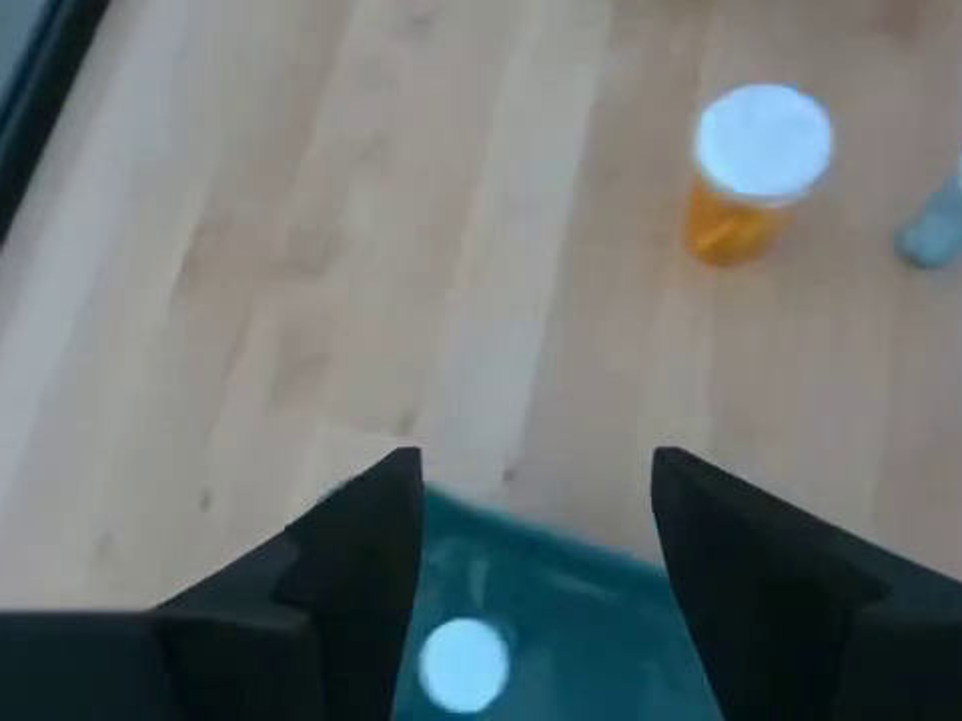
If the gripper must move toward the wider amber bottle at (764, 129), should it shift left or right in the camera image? right
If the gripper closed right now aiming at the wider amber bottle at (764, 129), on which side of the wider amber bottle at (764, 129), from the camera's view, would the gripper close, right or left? left
